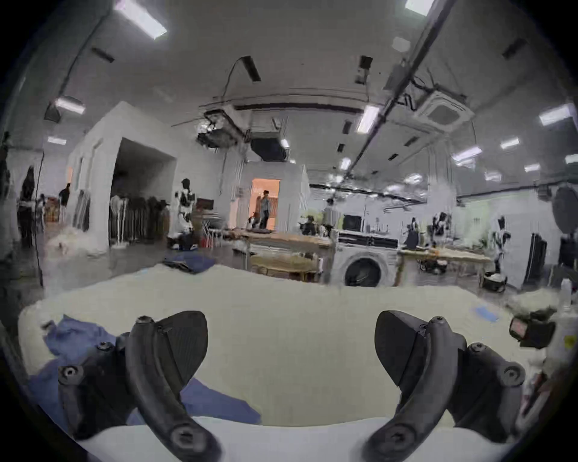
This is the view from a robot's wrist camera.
The range from the camera to pixel (259, 189) is 6.62 metres.
Going straight from pixel (259, 189) to pixel (219, 201) covers 1.65 metres.
The real-world distance between pixel (247, 206) and pixel (184, 234) is approximately 3.62 metres.
The depth of pixel (247, 206) minus the depth of pixel (194, 259) comes out to 5.74 metres.
